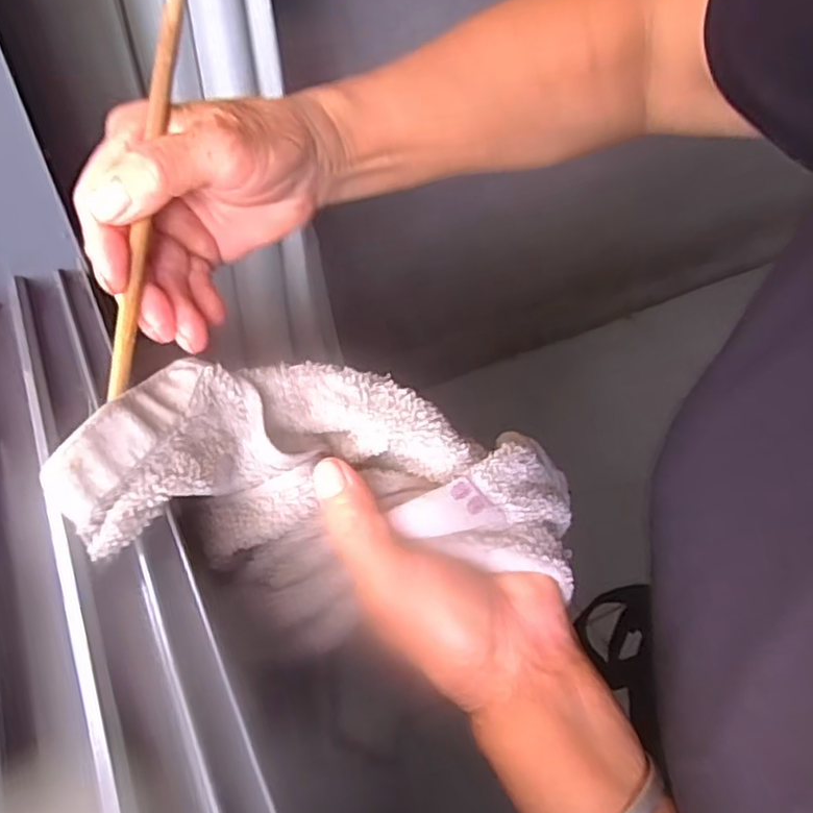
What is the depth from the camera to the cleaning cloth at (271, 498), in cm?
28.1
